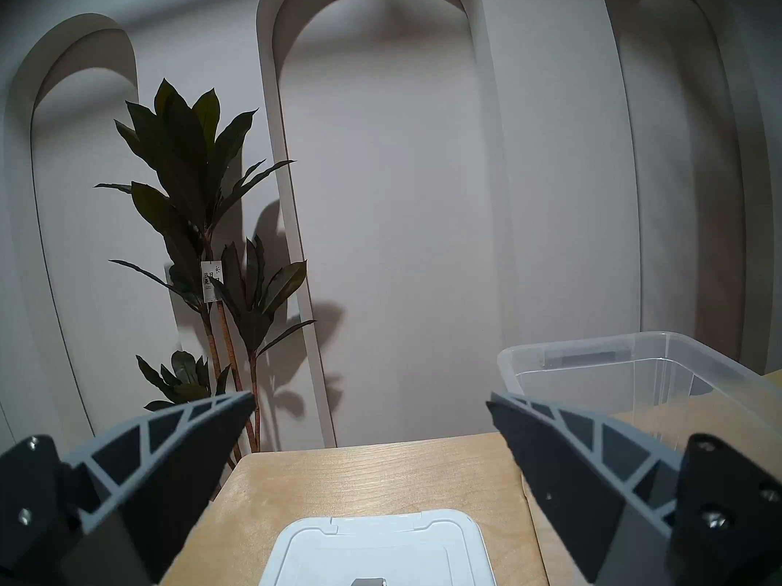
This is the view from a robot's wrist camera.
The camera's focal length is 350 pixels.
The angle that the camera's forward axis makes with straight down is 78°.
